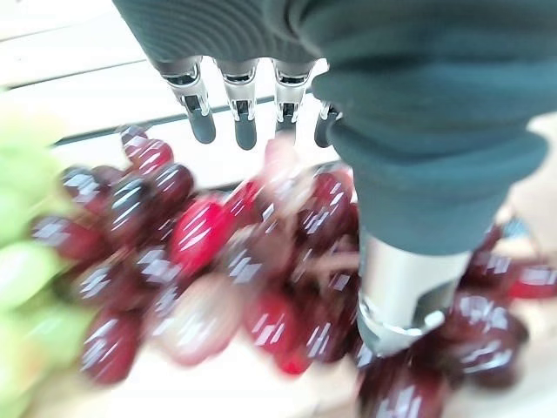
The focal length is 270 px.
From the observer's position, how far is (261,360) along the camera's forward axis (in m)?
0.16

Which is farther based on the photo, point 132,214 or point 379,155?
point 132,214

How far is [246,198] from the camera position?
0.468 ft

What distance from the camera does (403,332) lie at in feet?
0.26

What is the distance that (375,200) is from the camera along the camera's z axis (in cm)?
6.2

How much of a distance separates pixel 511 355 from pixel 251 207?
12.4 centimetres

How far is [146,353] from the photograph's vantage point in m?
0.17

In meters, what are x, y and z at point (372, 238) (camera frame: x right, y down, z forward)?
(0.023, 0.004, 0.070)

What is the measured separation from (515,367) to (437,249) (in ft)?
0.27

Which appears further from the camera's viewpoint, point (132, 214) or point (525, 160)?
point (132, 214)

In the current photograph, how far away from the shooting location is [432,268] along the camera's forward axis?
0.218 feet

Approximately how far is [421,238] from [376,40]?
0.133ft

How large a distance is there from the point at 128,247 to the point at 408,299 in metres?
0.12

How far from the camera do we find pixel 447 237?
2.37 inches

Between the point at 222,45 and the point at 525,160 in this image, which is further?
the point at 222,45

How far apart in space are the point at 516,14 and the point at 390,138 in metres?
0.02

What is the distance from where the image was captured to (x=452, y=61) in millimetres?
40

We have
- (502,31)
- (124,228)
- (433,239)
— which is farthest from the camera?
(124,228)

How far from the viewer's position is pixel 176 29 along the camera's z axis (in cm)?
6.9

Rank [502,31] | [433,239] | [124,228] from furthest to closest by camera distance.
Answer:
1. [124,228]
2. [433,239]
3. [502,31]

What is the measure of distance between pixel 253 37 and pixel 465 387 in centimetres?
14.8

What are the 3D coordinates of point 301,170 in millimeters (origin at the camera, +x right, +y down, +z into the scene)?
(9, -27, 137)

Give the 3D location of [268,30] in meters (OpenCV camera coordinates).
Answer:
(-0.004, -0.047, 0.066)
